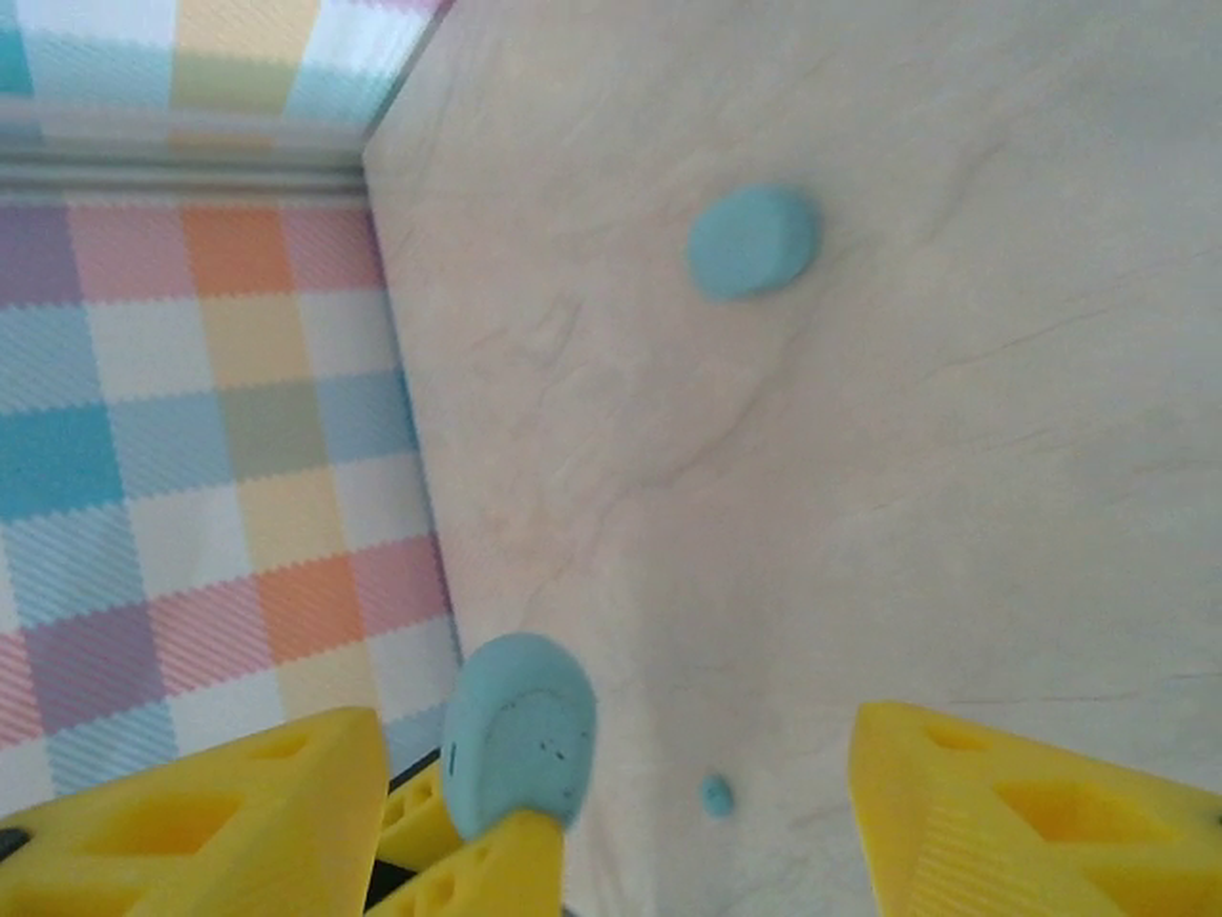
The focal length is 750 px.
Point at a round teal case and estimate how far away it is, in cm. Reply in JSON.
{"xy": [520, 711], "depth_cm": 19.2}
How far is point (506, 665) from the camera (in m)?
0.20
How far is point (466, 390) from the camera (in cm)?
61.5
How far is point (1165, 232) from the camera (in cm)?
20.8
